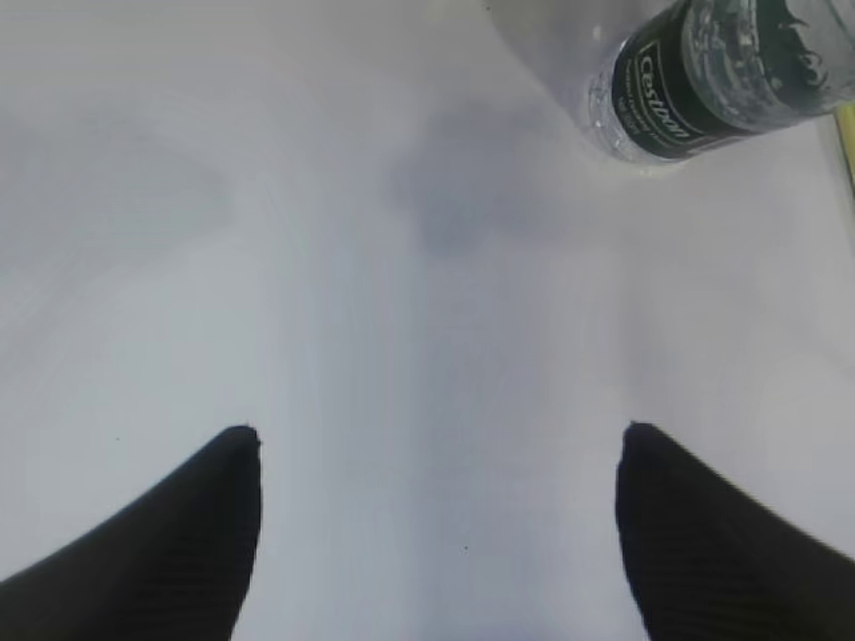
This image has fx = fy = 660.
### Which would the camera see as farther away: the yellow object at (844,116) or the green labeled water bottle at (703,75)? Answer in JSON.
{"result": "yellow object"}

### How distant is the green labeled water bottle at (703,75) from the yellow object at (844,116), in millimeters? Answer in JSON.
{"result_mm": 157}

